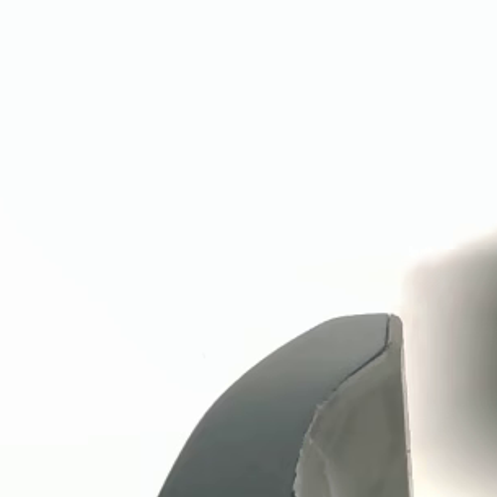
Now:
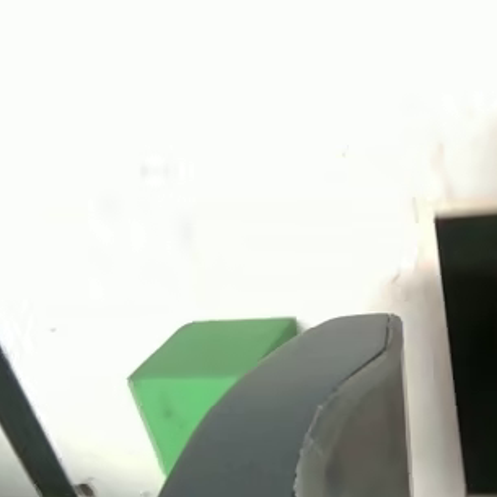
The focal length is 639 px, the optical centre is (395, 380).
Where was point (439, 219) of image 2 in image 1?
out of view
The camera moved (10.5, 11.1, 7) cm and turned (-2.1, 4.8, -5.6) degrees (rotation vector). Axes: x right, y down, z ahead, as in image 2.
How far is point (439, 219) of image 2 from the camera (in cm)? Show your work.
Same point in image 1: out of view, so can't triangulate
Depth ≈ 18.6 cm
